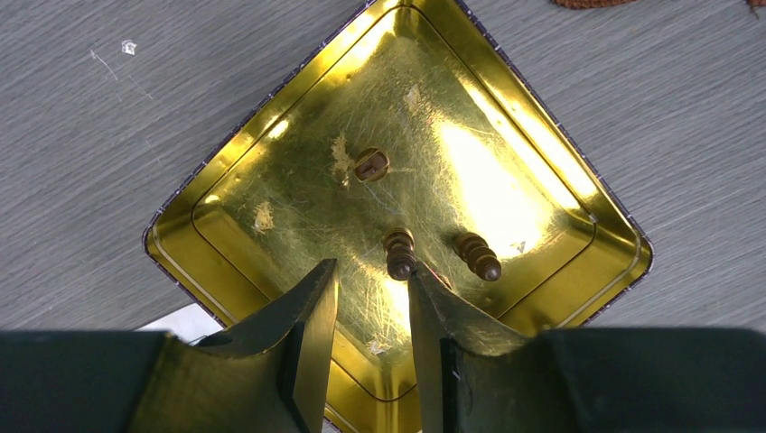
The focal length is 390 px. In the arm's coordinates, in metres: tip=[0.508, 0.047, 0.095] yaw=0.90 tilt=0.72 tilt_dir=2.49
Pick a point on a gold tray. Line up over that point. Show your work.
Gold tray: pixel (407, 89)
Spot straight below the gripper: (375, 232)
Offset right in the picture ≈ 0.017 m
Offset up in the picture ≈ 0.078 m
Picture right, in the arm's axes = (cos(yaw), sin(yaw)) = (cos(0.90), sin(0.90)) = (0.622, 0.783)
Picture up, in the arm's axes = (-sin(yaw), cos(yaw)) = (-0.783, 0.622)
Move = offset right × picture right + offset up × picture up = 0.017 × (0.622, 0.783) + 0.078 × (-0.783, 0.622) = (-0.051, 0.062) m
Target = tip + move = (0.508, 0.047) + (-0.051, 0.062) = (0.457, 0.109) m
Distance to move = √((-0.051)² + 0.062²) = 0.080 m
Already lined up (within 0.02 m)? 0.080 ≥ 0.02, so no
